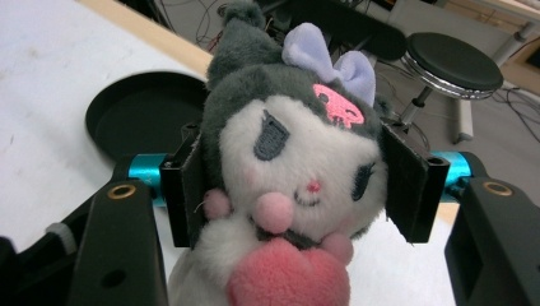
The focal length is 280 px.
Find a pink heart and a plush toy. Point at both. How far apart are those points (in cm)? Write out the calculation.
Pink heart: at (284, 276), depth ≈ 6.6 cm
Plush toy: at (294, 199), depth ≈ 8.0 cm
Gap in the image plane ≈ 1.7 cm
Depth gap = 8.0 - 6.6 = 1.4 cm
Straight-line distance = sqrt(gap in the image plane^2 + depth gap^2) = sqrt(1.7^2 + 1.4^2) = 2.2 cm
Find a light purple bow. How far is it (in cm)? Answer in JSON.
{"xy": [305, 54], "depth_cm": 9.6}
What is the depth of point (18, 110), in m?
0.325
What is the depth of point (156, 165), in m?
0.083
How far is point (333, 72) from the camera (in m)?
0.102
